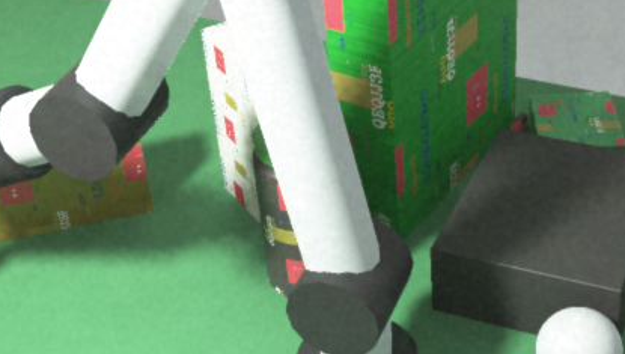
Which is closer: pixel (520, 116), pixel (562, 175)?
Pixel (562, 175)

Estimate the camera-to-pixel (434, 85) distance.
90.4 cm

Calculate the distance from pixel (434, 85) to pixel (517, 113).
19.2 cm

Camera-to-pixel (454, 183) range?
98.6 cm

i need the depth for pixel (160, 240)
96.4 cm

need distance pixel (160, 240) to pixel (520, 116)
33.7 cm

